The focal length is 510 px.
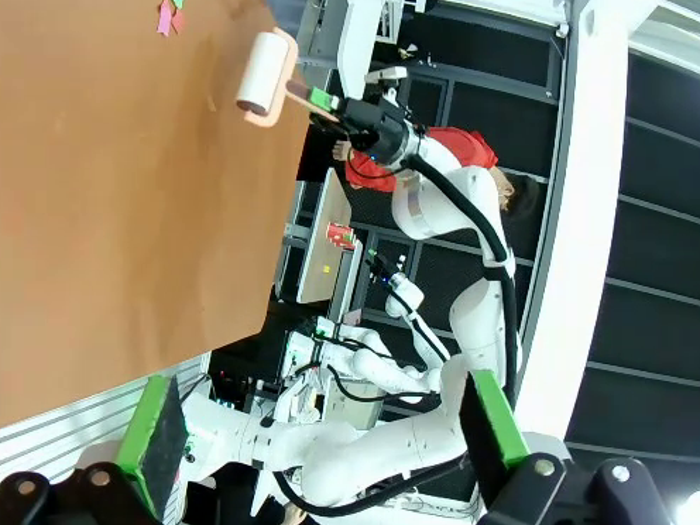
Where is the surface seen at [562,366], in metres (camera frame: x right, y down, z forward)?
(1.545, 0.756, 3.457)

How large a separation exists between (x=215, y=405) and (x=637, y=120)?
384.5 centimetres

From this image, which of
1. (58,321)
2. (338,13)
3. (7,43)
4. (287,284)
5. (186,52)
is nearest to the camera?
(7,43)

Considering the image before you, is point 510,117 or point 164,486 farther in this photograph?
point 510,117

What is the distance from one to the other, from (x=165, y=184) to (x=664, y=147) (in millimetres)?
4082

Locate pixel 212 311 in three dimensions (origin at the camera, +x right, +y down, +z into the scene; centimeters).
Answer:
(-22.8, 8.2, 82.7)

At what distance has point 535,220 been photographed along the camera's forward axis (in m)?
3.725

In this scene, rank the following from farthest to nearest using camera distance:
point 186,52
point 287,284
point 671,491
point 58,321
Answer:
point 671,491 → point 287,284 → point 186,52 → point 58,321

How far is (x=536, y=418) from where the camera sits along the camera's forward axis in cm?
346.0

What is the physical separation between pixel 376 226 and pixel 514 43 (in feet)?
6.322

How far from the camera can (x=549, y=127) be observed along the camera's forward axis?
3.738m

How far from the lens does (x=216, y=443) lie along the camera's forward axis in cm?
97.6

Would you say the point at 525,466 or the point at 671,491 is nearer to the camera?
the point at 525,466

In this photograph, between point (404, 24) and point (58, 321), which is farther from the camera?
point (404, 24)

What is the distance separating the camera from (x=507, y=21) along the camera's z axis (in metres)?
3.821

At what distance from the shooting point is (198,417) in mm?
989

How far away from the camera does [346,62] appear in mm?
1313

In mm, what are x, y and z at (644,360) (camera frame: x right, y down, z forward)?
(2270, 765, 3451)

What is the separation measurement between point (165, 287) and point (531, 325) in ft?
11.079

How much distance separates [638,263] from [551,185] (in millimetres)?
913

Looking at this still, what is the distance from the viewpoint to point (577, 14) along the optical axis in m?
3.530

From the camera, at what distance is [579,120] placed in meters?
3.492

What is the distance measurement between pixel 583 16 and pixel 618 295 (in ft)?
7.230
